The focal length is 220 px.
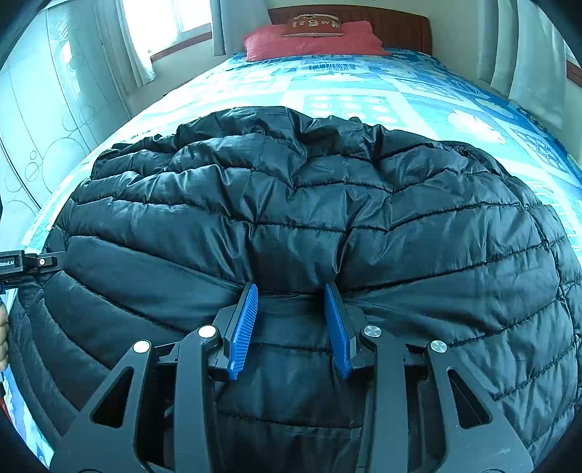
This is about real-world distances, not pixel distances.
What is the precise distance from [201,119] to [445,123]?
36.6 centimetres

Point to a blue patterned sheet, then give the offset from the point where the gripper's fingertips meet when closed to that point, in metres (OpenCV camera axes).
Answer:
(363, 91), offset (0.147, -0.334, 0.243)

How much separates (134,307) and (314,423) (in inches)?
4.59

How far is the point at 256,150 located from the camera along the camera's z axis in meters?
0.135

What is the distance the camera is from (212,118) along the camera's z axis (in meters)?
0.158

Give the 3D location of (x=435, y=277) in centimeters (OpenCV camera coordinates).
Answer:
(7.6, 2.2, 9.9)

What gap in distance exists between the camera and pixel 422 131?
0.257m

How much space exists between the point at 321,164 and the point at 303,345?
0.113 meters

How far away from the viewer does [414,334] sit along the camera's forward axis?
0.093 m

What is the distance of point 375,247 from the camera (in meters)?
0.113

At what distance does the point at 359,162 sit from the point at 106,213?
0.192 metres

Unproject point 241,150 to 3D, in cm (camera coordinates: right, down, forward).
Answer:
(-3.3, -5.5, 13.5)

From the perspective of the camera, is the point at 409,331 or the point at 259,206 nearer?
the point at 409,331

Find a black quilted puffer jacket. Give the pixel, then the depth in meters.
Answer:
(309, 203), 0.127 meters

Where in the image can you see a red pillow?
[312,39]

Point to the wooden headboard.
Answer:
[393,26]

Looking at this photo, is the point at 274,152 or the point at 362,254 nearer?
the point at 362,254

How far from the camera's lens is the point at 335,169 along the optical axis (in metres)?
0.143

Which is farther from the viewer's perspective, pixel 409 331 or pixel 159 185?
pixel 159 185

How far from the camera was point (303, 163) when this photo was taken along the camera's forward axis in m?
0.148

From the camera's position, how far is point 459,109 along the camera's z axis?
1.050ft
